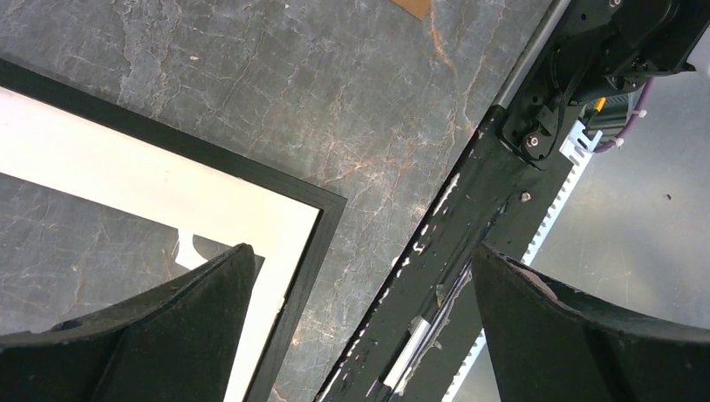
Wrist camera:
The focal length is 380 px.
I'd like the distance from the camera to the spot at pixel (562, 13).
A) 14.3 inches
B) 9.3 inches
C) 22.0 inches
A
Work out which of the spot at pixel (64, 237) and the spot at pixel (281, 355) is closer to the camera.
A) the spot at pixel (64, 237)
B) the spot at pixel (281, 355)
A
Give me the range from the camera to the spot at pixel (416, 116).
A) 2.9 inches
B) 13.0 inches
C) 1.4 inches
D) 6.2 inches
B
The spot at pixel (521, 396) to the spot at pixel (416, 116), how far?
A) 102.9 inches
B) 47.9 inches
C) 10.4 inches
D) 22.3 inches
C
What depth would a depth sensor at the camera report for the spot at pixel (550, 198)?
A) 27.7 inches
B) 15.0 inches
B
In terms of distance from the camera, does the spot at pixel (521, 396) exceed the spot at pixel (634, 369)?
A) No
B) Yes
B
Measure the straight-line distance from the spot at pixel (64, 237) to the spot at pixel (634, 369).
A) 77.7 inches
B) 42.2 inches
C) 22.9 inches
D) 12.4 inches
D
